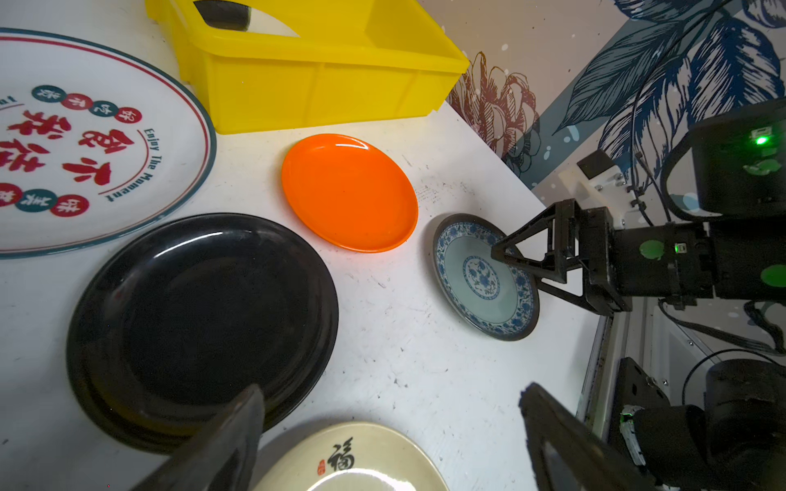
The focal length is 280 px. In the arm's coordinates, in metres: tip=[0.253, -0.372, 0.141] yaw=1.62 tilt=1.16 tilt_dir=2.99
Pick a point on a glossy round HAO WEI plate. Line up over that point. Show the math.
Glossy round HAO WEI plate: pixel (348, 190)
Where the gripper would land: (313, 431)
Error right in the picture ~ 0.007 m
Error up in the picture ~ 0.215 m
Picture right, in the arm's axes = (cos(yaw), sin(yaw)) = (cos(1.62), sin(1.62)) = (-0.049, 0.999)
Picture up, in the arm's axes = (-sin(yaw), cos(yaw)) = (-0.999, -0.049)
Move = error right * picture right + error up * picture up = 0.007 * (-0.049, 0.999) + 0.215 * (-0.999, -0.049) = (-0.215, -0.004) m
Target = tip + move = (0.253, -0.372) + (-0.215, -0.004) = (0.038, -0.376) m
Distance to move = sqrt((-0.215)**2 + (-0.004)**2) = 0.215 m
Lined up already (within 0.02 m)? 0.215 >= 0.02, so no
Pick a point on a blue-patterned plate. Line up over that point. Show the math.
Blue-patterned plate: pixel (489, 290)
Where the gripper would land: (313, 431)
Error right in the picture ~ 0.188 m
Error up in the picture ~ 0.136 m
Picture right, in the arm's axes = (cos(yaw), sin(yaw)) = (cos(1.62), sin(1.62)) = (-0.049, 0.999)
Picture up, in the arm's axes = (-sin(yaw), cos(yaw)) = (-0.999, -0.049)
Move = error right * picture right + error up * picture up = 0.188 * (-0.049, 0.999) + 0.136 * (-0.999, -0.049) = (-0.145, 0.181) m
Target = tip + move = (0.253, -0.372) + (-0.145, 0.181) = (0.108, -0.191) m
Distance to move = sqrt((-0.145)**2 + 0.181**2) = 0.232 m
Lined up already (within 0.02 m)? 0.232 >= 0.02, so no
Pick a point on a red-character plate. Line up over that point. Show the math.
Red-character plate: pixel (107, 135)
Where the gripper would land: (313, 431)
Error right in the picture ~ -0.194 m
Error up in the picture ~ 0.184 m
Picture right, in the arm's axes = (cos(yaw), sin(yaw)) = (cos(1.62), sin(1.62)) = (-0.049, 0.999)
Picture up, in the arm's axes = (-sin(yaw), cos(yaw)) = (-0.999, -0.049)
Move = error right * picture right + error up * picture up = -0.194 * (-0.049, 0.999) + 0.184 * (-0.999, -0.049) = (-0.174, -0.203) m
Target = tip + move = (0.253, -0.372) + (-0.174, -0.203) = (0.079, -0.575) m
Distance to move = sqrt((-0.174)**2 + (-0.203)**2) = 0.267 m
Lined up already (within 0.02 m)? 0.267 >= 0.02, so no
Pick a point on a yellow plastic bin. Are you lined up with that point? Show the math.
Yellow plastic bin: pixel (372, 62)
Where the gripper would land: (313, 431)
Error right in the picture ~ -0.004 m
Error up in the picture ~ 0.315 m
Picture right, in the arm's axes = (cos(yaw), sin(yaw)) = (cos(1.62), sin(1.62)) = (-0.049, 0.999)
Picture up, in the arm's axes = (-sin(yaw), cos(yaw)) = (-0.999, -0.049)
Move = error right * picture right + error up * picture up = -0.004 * (-0.049, 0.999) + 0.315 * (-0.999, -0.049) = (-0.314, -0.019) m
Target = tip + move = (0.253, -0.372) + (-0.314, -0.019) = (-0.061, -0.391) m
Distance to move = sqrt((-0.314)**2 + (-0.019)**2) = 0.315 m
Lined up (within 0.02 m)? 0.315 >= 0.02, so no
